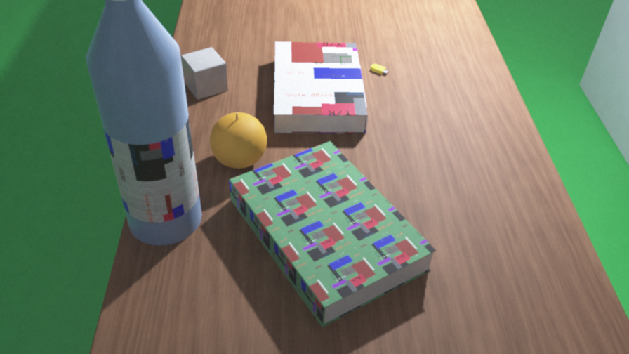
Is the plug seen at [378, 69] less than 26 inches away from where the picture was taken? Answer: No.
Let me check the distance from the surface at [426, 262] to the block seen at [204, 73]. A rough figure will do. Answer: Approximately 17 inches.
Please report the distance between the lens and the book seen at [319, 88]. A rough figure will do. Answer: Approximately 35 inches.
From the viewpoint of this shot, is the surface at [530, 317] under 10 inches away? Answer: No.
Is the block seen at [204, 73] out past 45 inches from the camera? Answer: No.
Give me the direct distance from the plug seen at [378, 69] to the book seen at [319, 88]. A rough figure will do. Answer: Approximately 6 inches.
